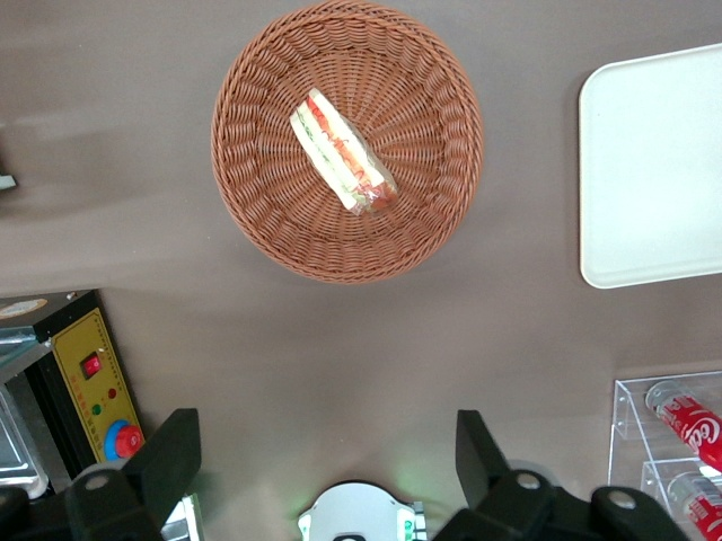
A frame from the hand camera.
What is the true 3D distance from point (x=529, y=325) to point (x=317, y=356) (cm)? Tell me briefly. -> ~29.4 cm
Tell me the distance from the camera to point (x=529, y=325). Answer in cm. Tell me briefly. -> Looks like 59.0 cm.
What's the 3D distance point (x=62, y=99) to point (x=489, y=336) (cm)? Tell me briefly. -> Approximately 60.6 cm.
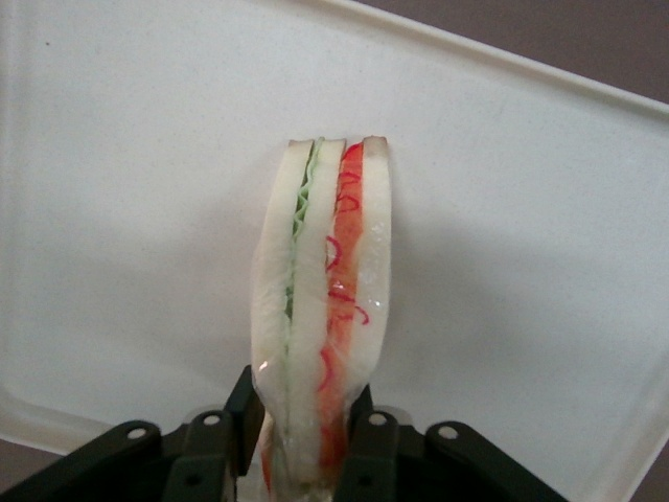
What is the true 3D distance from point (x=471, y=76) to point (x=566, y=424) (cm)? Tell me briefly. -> ~19.5 cm
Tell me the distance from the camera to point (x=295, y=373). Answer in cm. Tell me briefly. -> Looks like 12.7 cm.
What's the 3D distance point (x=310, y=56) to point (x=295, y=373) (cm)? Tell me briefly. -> Approximately 13.7 cm.
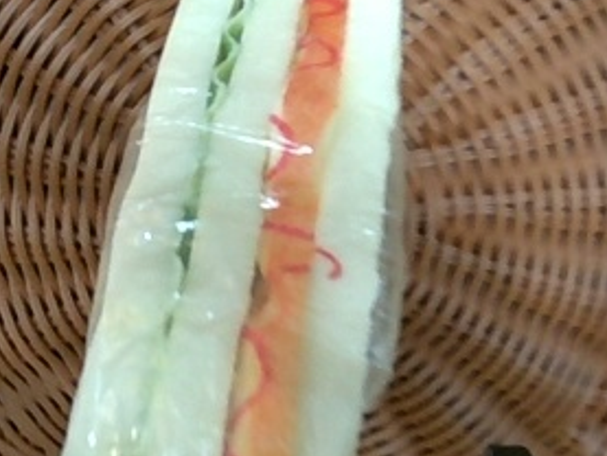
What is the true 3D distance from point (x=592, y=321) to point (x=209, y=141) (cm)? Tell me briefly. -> ~13.1 cm
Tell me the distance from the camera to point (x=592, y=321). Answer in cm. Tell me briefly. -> Looks like 23.8 cm.
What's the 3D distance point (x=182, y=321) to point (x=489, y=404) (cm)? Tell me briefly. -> Approximately 13.0 cm.
